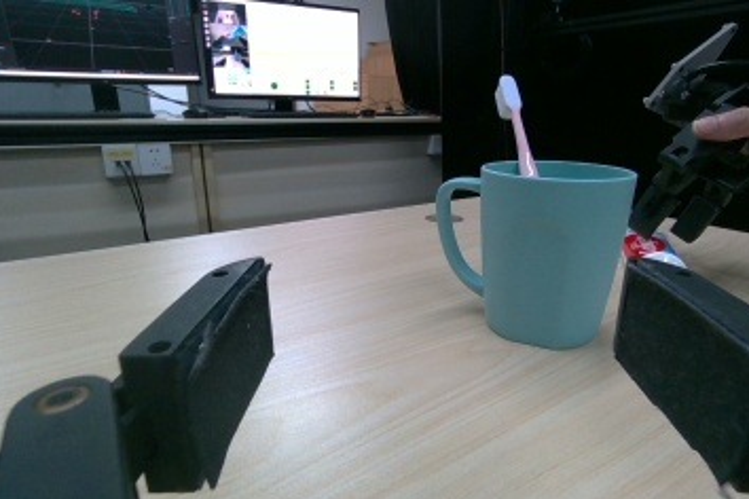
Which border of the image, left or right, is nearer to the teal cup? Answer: right
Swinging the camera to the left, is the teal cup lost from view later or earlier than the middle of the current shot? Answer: earlier
